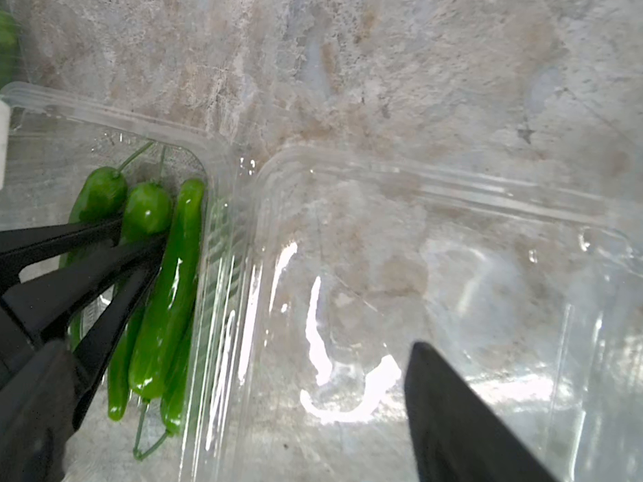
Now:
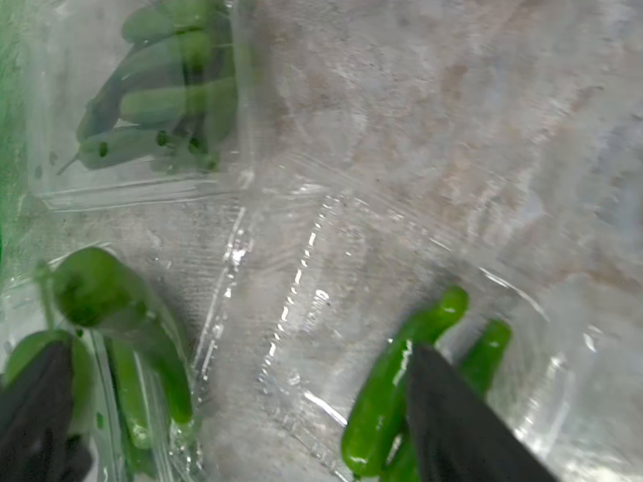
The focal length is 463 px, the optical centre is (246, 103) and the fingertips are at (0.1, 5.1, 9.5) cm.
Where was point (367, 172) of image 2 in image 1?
[124, 104]
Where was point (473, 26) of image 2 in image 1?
out of view
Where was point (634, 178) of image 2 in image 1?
[312, 33]
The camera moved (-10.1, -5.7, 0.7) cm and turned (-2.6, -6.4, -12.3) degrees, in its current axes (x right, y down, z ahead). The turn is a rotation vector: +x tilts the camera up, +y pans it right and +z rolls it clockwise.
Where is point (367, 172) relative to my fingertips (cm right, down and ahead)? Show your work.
Same point in image 1: (124, 104)
Lens distortion: small
Without the rotation = (124, 104) rotated by (2.6, 6.4, 12.3) degrees = (182, 63)
Disparity in x = 182 - 367 = -185 px
Pixels from centre = 182 - 246 = -64 px
Depth = (focal length · move right - pixels from centre · move ahead) / disparity = (463 · (-10.1) - (-64) · 0.7) / (-185) = (-4676.3 - (-44.8)) / (-185) = -4631.5 / (-185) = 25.0 cm
Right of the camera ≈ 6.6 cm
Down from the camera ≈ 3.5 cm
Offset = (right, down, depth) - fingertips = (6.6, 3.5, 25.0) - (0.1, 5.1, 9.5) = (6.5, -1.6, 15.5) cm
Is that point where the fingertips would close? no
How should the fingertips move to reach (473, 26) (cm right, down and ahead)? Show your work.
Same point in image 1: out of view, so can't triangulate
Depth ≈ 22.4 cm
Right of the camera ≈ 11.0 cm
Down from the camera ≈ -3.5 cm
Offset = (right, down, depth) - fingertips = (11.0, -3.5, 22.4) - (0.1, 5.1, 9.5) = (10.9, -8.6, 12.9) cm
Is that point where the fingertips would close? no
